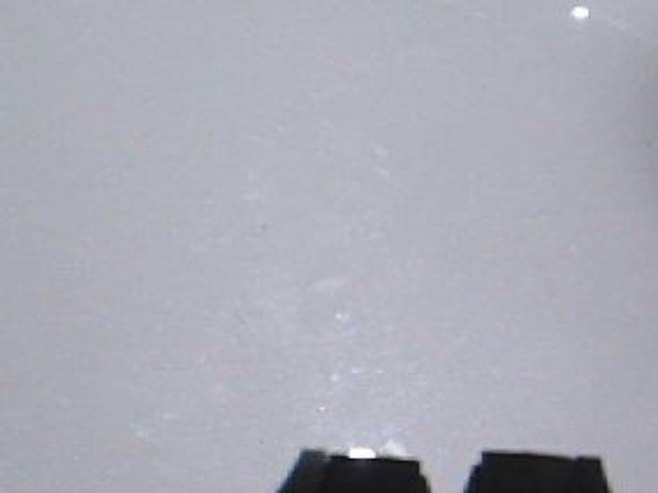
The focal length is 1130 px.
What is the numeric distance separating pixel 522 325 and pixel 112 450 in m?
0.14

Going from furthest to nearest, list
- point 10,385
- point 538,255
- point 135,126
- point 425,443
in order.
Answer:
1. point 135,126
2. point 538,255
3. point 10,385
4. point 425,443

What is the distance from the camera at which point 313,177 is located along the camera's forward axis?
0.46 m

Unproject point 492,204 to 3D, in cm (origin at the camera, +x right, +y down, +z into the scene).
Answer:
(6.4, -1.6, 44.0)

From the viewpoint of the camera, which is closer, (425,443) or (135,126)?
(425,443)

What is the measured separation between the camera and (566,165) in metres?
0.45

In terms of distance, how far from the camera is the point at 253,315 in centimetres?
41.0

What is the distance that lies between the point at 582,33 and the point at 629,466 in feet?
0.75

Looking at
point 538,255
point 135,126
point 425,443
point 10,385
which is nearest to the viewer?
point 425,443

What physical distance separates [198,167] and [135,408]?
0.12 m

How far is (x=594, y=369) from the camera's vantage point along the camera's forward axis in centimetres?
38.3

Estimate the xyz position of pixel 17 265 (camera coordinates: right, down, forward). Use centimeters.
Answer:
(-11.3, 0.7, 43.3)

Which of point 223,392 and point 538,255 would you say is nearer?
point 223,392

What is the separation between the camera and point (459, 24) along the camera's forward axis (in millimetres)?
520

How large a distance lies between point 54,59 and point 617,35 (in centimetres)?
24.9

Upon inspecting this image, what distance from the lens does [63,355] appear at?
15.85 inches

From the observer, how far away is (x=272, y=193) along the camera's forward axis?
45.1 cm

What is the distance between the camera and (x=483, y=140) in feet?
1.53

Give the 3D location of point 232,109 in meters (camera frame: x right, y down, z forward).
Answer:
(-0.040, -0.057, 0.486)

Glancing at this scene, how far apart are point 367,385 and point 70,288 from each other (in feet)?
0.38

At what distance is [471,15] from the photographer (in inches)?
20.62

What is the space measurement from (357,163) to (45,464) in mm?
169

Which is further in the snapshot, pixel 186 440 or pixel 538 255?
pixel 538 255
